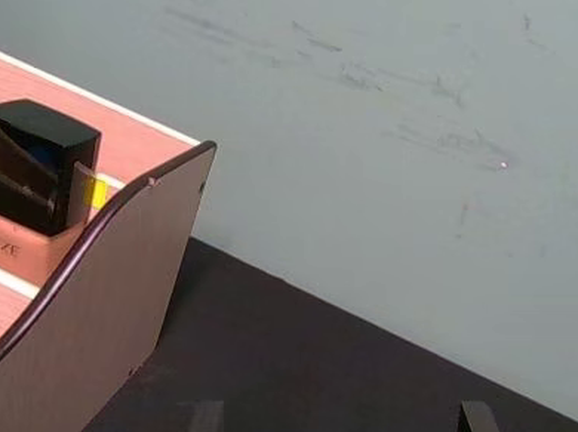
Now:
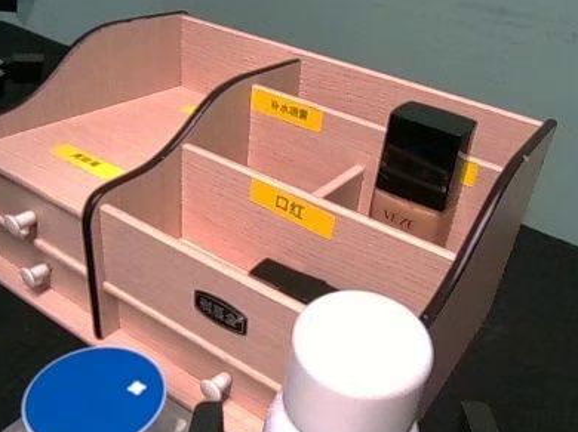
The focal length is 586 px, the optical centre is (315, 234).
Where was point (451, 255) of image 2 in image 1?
[33, 292]
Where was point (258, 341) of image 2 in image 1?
out of view
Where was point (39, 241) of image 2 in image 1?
out of view
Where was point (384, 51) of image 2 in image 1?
[82, 47]
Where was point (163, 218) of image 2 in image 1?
out of view
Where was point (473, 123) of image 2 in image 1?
[96, 133]
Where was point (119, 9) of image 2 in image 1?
out of view
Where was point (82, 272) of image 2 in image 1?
out of view
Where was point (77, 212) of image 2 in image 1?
out of view
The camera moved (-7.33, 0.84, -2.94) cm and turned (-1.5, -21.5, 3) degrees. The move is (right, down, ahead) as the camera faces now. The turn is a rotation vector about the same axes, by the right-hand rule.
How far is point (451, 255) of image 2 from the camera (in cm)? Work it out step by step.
Same point in image 1: (33, 292)
Lens distortion: small
With the camera's turn undone = (33, 292) rotated by (1.5, 21.5, -3) degrees = (275, 279)
Parallax in x = 275 - 451 = -176 px
Pixels from centre = 275 - 315 = -40 px
Depth = (focal length * move right - pixels from centre * move ahead) / parallax = (586 * (-7.33) - (-40) * (-2.94)) / (-176) = (-4295.38 - 117.6) / (-176) = -4412.98 / (-176) = 25.1 cm
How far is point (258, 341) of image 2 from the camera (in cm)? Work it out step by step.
Same point in image 1: out of view, so can't triangulate
Depth: about 25.2 cm
